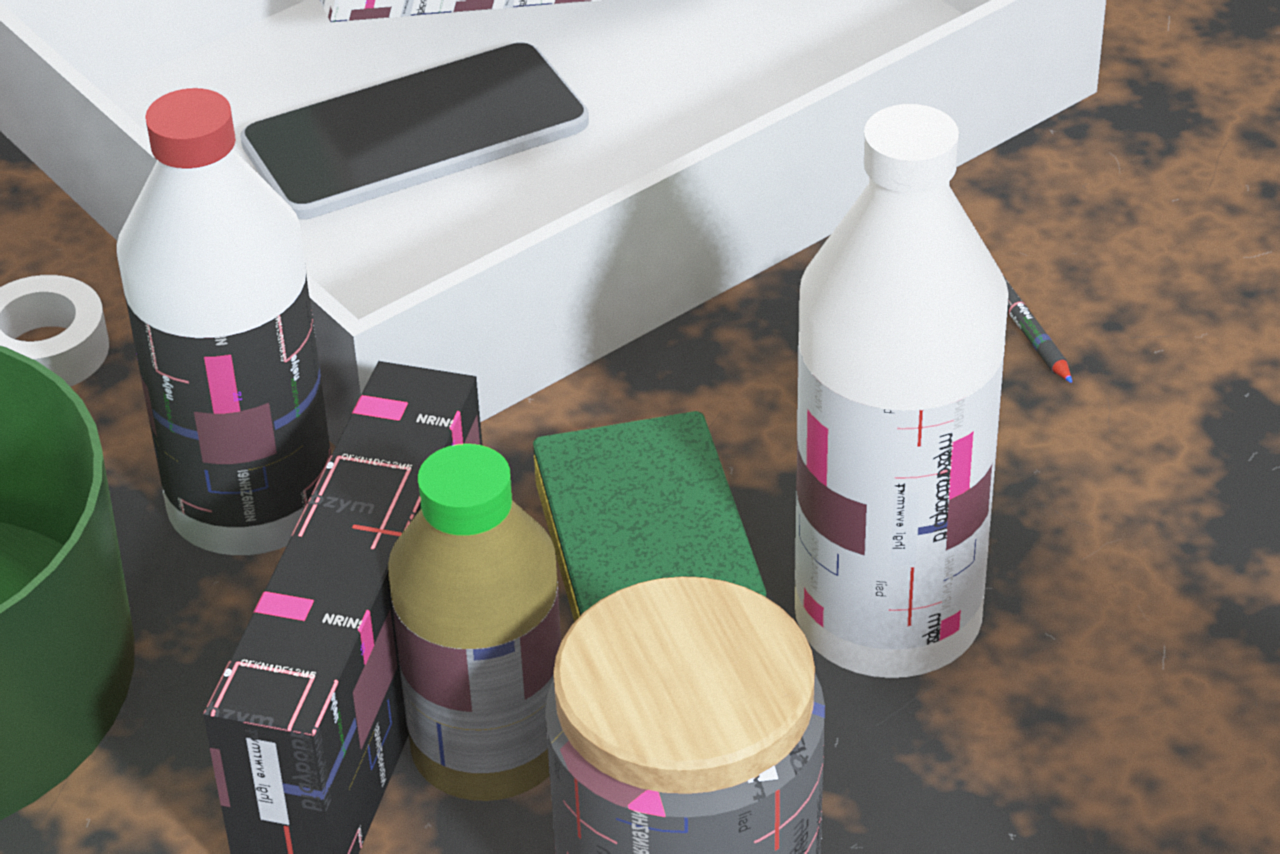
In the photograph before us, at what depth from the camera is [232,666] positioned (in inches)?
36.86

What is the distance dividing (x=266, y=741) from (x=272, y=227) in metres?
0.198

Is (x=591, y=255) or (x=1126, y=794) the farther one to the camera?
(x=591, y=255)

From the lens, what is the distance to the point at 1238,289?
3.927 ft

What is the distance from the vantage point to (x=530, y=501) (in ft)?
3.655

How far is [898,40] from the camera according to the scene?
1.330 meters

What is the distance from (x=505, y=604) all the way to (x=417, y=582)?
0.030 meters

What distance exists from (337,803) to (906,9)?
560 millimetres

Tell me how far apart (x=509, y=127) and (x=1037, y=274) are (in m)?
0.246

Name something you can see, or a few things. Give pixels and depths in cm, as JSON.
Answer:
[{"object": "box", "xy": [333, 633], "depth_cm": 94.6}, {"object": "phone", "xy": [413, 129], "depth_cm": 127.6}]

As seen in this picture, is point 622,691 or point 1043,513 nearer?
point 622,691

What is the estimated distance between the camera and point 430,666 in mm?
962

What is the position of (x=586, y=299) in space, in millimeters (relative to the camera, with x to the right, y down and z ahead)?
(-22, -51, 1150)

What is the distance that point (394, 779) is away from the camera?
39.82 inches

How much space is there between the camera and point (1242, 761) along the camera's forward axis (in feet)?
3.306

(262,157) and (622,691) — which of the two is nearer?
(622,691)

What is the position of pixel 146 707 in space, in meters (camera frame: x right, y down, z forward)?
(-0.180, 0.102, 1.040)

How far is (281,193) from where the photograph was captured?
1244 millimetres
